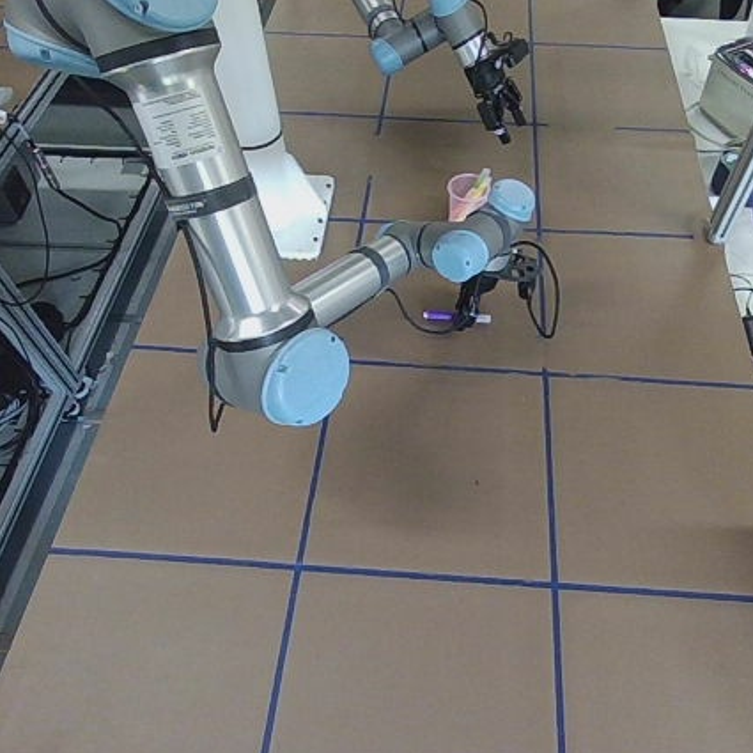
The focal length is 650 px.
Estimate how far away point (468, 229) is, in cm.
99.4
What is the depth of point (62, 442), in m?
2.10
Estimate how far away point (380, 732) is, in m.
0.89
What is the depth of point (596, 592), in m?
1.00
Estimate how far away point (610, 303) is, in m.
1.34
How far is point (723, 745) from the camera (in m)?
0.89
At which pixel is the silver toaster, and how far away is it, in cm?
(739, 75), 174.5 cm
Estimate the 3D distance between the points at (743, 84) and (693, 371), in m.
0.97
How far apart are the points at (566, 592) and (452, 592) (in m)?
0.17
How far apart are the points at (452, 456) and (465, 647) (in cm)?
31.6
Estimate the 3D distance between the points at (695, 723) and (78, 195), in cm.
272.7
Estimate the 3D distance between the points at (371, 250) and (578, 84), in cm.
112.1
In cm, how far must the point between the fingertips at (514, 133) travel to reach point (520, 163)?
16.7
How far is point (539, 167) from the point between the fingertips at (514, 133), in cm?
17.5
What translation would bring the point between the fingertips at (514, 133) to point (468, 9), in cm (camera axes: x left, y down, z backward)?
11.2, -19.1, 14.4
